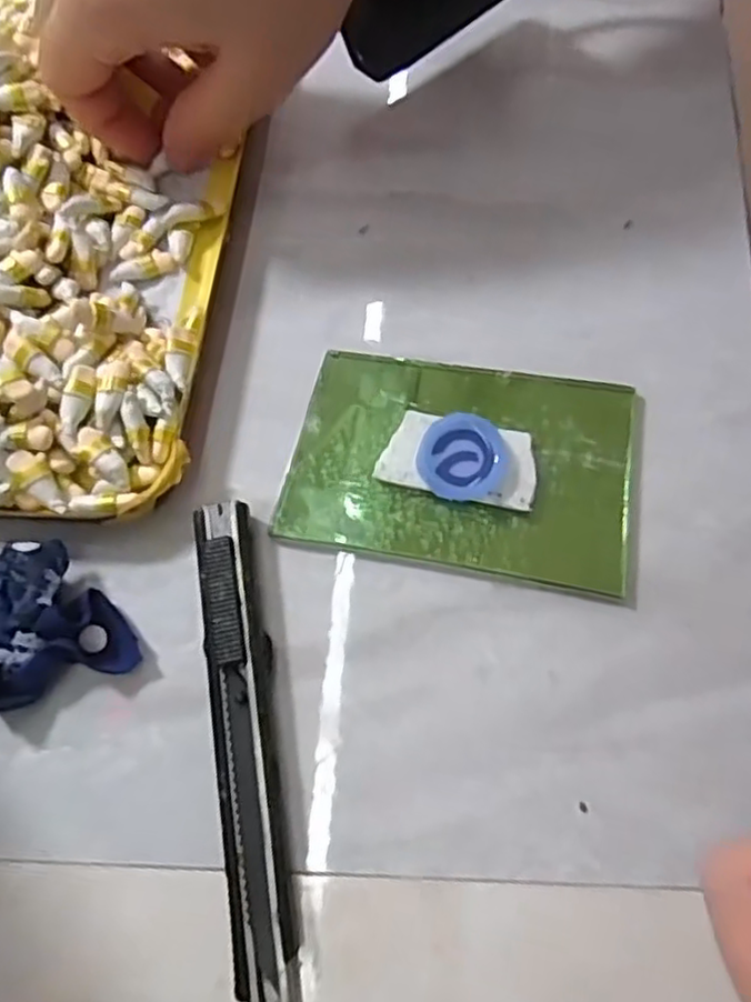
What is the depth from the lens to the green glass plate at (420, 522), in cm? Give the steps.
Opposite edges: (297, 439), (636, 500)
True size across the view ≈ 10.6 cm
Apparent size = √((636 − 297)² + (500 − 439)²) = 344 px
Focal length ≈ 730 px
Depth = focal length × true size / apparent size = 730 × 10.6 / 344 = 22.5 cm
